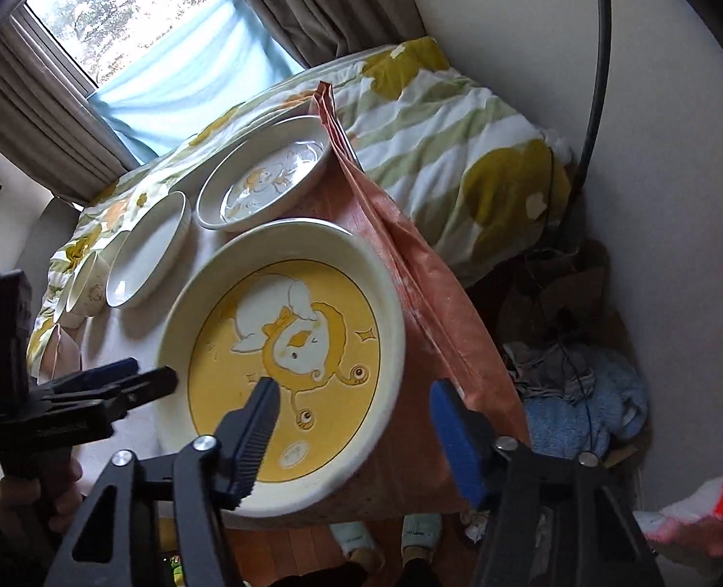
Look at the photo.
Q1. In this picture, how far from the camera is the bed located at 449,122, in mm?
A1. The bed located at 449,122 sits about 513 mm away.

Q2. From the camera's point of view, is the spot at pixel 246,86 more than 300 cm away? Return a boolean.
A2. false

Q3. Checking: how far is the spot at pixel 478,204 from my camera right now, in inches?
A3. About 17.6 in from the camera.

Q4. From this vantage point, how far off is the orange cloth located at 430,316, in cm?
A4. The orange cloth located at 430,316 sits about 16.2 cm away.

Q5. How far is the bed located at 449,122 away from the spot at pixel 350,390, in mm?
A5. Best guess: 561 mm.

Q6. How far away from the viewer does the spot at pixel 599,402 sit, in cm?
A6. Roughly 47.7 cm.

